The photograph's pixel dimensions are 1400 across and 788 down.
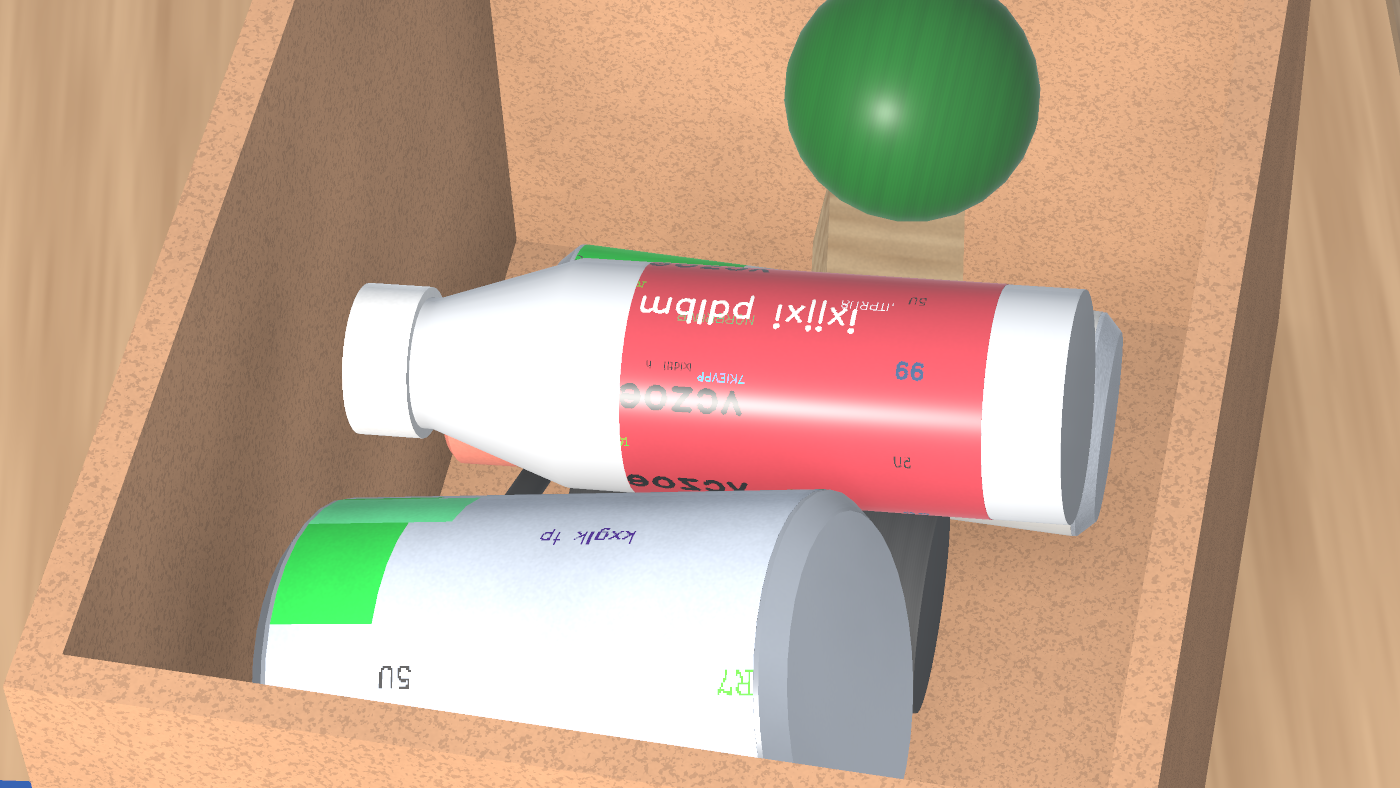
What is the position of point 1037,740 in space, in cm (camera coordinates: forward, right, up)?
(100.7, 7.8, -8.0)

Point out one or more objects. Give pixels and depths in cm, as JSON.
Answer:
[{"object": "bottle", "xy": [745, 382], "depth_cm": 82.9}]

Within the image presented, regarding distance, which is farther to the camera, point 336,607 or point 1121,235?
point 1121,235

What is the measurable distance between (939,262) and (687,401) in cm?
16.9

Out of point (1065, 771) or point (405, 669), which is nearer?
point (405, 669)

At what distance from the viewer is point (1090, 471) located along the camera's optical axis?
100.8 cm

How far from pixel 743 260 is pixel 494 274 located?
6.3 centimetres

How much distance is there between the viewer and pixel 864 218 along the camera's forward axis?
39.02 inches

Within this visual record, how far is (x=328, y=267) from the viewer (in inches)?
36.15

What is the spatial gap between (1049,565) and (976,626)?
2.5cm

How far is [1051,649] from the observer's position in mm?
1023

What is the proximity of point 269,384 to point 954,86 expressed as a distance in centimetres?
16.9

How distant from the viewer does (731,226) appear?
108.6 centimetres

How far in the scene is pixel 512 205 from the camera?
3.597 ft

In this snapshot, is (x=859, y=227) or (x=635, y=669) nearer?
(x=635, y=669)

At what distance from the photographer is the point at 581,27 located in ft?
3.411

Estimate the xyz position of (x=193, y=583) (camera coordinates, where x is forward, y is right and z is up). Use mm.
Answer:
(846, -98, -37)

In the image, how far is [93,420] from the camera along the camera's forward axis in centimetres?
108.0
